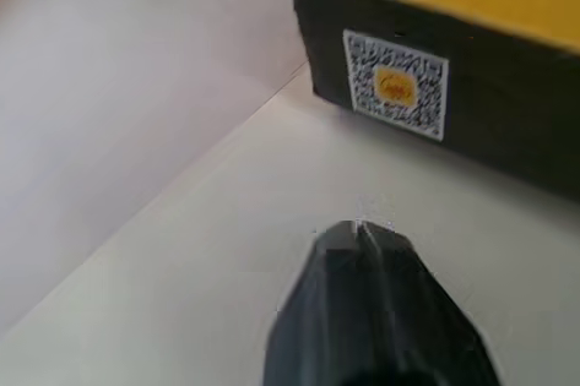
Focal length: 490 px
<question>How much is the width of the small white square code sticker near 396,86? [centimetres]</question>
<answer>2.5 cm.</answer>
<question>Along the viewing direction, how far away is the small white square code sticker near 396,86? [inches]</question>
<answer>4.4 in.</answer>
